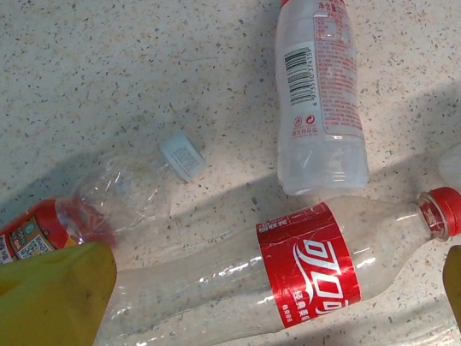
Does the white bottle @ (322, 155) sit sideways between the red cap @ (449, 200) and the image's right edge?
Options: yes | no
no
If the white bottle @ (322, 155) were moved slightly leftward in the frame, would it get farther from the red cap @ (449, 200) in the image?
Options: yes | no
yes
